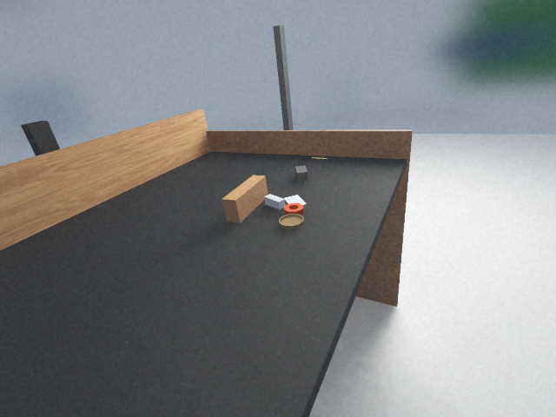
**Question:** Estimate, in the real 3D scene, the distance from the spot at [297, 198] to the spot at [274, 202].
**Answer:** 4 in

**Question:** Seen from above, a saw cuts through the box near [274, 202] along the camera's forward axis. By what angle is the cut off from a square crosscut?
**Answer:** 47 degrees

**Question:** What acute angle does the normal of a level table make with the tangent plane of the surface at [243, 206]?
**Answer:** 0 degrees

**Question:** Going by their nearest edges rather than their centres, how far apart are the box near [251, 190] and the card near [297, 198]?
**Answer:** 3 in

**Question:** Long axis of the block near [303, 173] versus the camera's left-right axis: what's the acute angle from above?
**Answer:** 88 degrees

